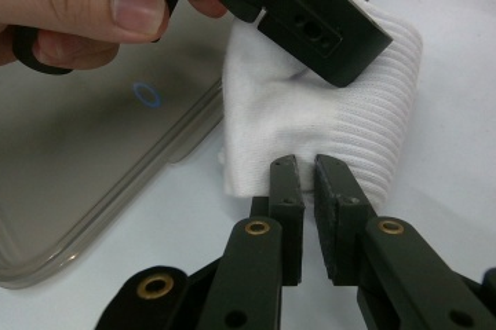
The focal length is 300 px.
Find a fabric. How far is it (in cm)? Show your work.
Pixel: (301, 117)
Edges: (224, 92), (411, 108)
Size in the image = √((411 − 224)² + (108 − 92)²) = 188 px
Real size ≈ 6.5 cm
Depth = focal length × real size ÷ size in the image = 300 × 6.5 ÷ 188 = 10.4 cm
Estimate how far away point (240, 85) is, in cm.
10.3
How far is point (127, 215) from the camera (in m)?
0.144
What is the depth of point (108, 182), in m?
0.155
